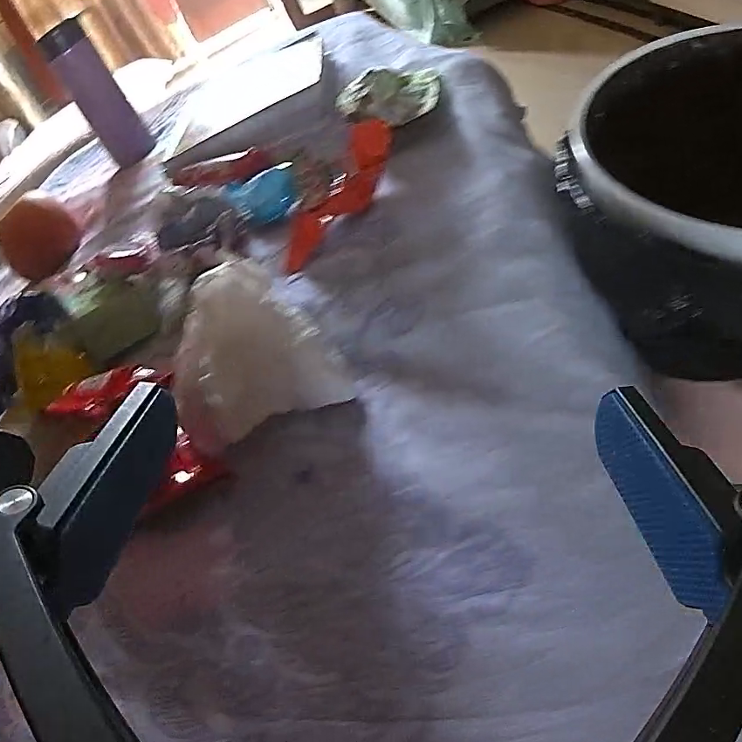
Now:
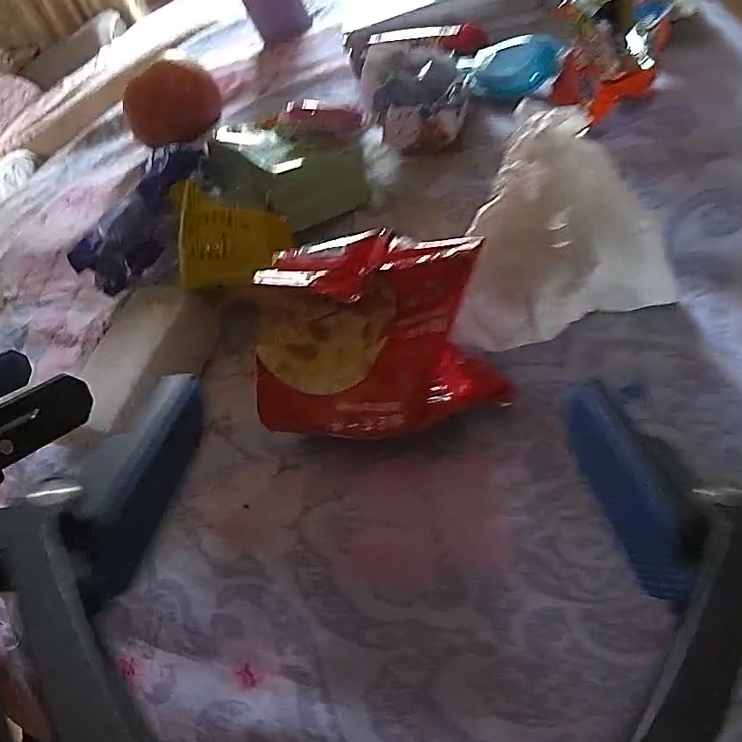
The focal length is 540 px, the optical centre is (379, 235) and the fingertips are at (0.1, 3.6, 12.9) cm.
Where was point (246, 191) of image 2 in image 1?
[64, 331]
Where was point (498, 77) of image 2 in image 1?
[255, 205]
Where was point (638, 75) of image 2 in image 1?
[348, 195]
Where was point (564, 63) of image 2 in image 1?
[308, 183]
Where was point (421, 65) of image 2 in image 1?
[187, 209]
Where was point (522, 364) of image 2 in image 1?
[237, 455]
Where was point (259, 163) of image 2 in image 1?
[71, 309]
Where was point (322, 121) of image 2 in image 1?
[116, 268]
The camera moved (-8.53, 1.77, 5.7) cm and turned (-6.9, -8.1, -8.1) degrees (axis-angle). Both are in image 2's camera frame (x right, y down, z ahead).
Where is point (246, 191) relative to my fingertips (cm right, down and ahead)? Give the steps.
Same point in image 1: (64, 331)
Lens distortion: too large to triangulate
Depth by eye ≈ 25.0 cm
Right of the camera ≈ -6.3 cm
Down from the camera ≈ -2.1 cm
Offset = (right, down, depth) - fingertips = (-6.3, -2.1, 25.0) - (0.1, 3.6, 12.9) = (-6.4, -5.7, 12.1) cm
Between the fingers? no
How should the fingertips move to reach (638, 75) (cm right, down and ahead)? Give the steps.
Same point in image 1: (348, 195)
Lens distortion: too large to triangulate
Depth by eye ≈ 20.9 cm
Right of the camera ≈ 11.3 cm
Down from the camera ≈ -7.0 cm
Offset = (right, down, depth) - fingertips = (11.3, -7.0, 20.9) - (0.1, 3.6, 12.9) = (11.2, -10.6, 8.0) cm
Between the fingers? no
